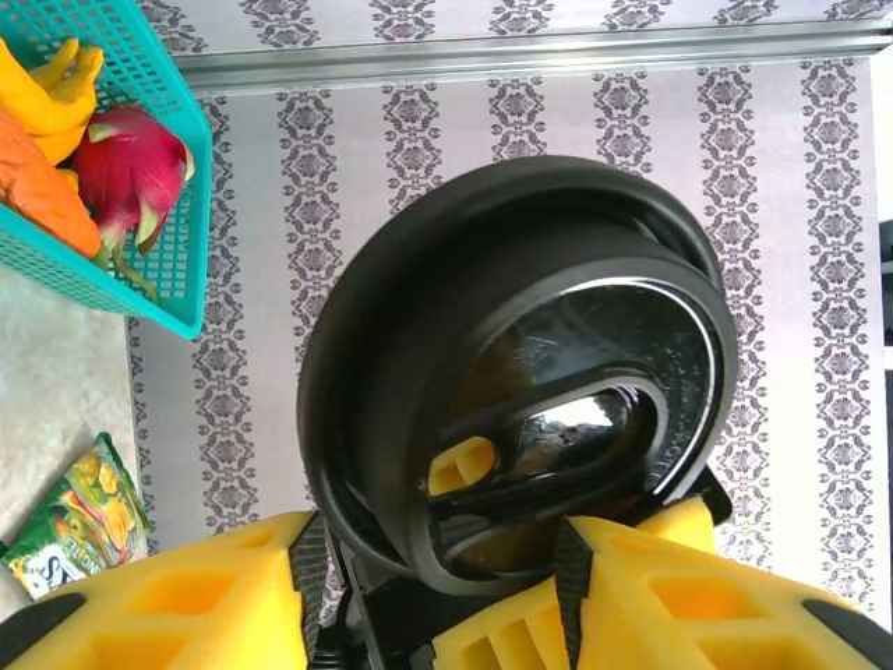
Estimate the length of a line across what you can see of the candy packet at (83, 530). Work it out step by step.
True size ≈ 13.4 cm
Endpoints: (29, 592), (130, 479)
Apparent size = √((130 - 29)² + (592 - 479)²) = 152 px
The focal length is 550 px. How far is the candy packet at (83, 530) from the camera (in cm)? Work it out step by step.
Depth = focal length × true size / apparent size = 550 × 13.4 / 152 = 48.5 cm
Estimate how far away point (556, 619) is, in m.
0.102
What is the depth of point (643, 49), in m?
0.680
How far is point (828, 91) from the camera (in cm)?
71.0
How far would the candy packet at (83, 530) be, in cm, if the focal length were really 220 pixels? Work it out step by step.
Depth = focal length × true size / apparent size = 220 × 13.4 / 152 = 19.4 cm
